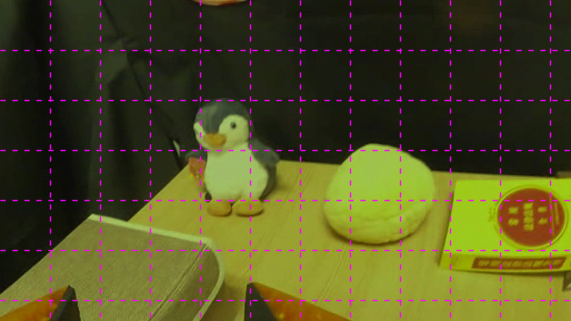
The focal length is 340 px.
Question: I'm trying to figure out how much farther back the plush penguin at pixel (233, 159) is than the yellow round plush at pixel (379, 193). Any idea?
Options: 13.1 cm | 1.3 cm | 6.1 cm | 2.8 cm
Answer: 13.1 cm

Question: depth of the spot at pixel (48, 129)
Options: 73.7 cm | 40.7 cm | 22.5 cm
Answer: 73.7 cm

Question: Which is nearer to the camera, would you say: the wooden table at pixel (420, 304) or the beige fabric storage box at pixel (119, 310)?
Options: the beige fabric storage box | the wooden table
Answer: the beige fabric storage box

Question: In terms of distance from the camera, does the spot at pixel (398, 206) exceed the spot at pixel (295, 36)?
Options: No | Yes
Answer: No

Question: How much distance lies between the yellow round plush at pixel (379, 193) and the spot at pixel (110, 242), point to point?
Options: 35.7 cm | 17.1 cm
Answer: 35.7 cm

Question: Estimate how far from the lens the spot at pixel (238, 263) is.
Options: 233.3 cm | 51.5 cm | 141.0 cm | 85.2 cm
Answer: 51.5 cm

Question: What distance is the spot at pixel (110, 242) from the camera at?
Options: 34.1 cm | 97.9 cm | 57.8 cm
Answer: 34.1 cm

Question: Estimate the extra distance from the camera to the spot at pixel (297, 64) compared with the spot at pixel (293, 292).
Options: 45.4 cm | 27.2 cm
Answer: 27.2 cm

